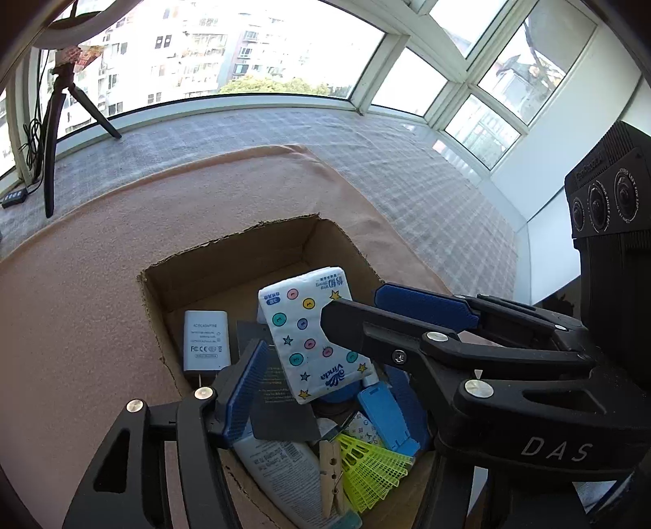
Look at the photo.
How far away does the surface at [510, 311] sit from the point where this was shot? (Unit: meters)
Its depth is about 0.098 meters.
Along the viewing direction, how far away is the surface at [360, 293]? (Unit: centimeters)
Somewhere near 22.6 centimeters.
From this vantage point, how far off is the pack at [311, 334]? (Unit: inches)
Looks like 5.2 inches.
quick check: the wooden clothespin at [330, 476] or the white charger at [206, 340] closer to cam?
Pretty sure it's the wooden clothespin.
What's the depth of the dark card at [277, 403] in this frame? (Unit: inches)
Close to 6.1 inches.
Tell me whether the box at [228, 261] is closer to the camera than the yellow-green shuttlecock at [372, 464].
no
